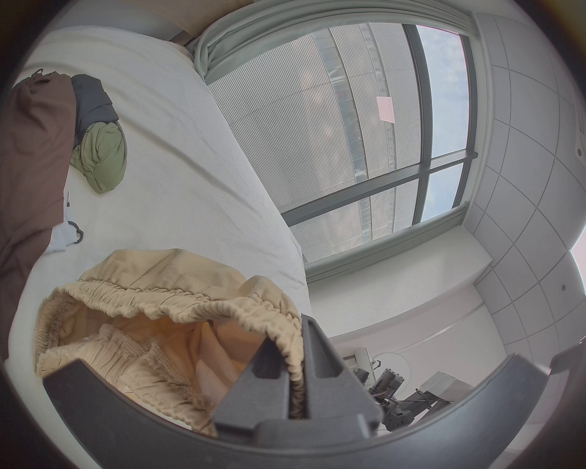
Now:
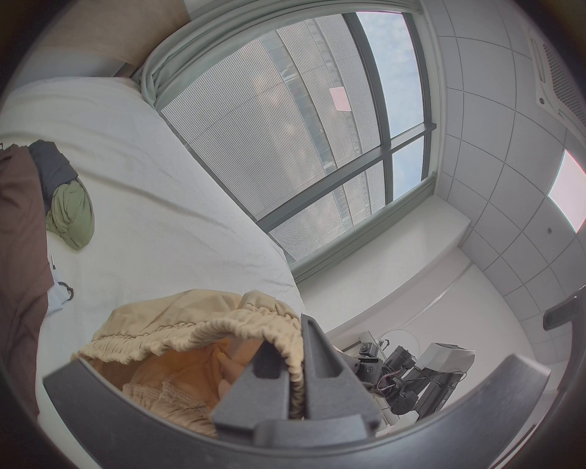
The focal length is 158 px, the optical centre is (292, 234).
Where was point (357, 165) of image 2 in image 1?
[389, 179]
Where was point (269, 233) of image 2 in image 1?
[290, 227]
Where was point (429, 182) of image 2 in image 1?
[460, 211]
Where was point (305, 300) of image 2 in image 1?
[311, 302]
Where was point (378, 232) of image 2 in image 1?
[396, 251]
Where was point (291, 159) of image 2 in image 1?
[326, 160]
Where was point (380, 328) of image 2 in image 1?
[377, 348]
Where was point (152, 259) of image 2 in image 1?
[176, 223]
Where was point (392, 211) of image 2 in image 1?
[416, 232]
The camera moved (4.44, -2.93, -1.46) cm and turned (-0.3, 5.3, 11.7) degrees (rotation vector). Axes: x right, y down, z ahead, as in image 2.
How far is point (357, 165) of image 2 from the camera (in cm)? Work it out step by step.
Match in image 1: (389, 179)
Lens distortion: too large to triangulate
Depth by eye ≈ 146.7 cm
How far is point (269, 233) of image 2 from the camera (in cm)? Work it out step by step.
Match in image 1: (290, 227)
Lens distortion: small
Without the rotation = (290, 227) rotated by (0.3, -5.3, -11.7) degrees = (274, 228)
Shift in x = 274 - 269 = 5 px, too small to triangulate
Depth by eye ≈ 160.2 cm
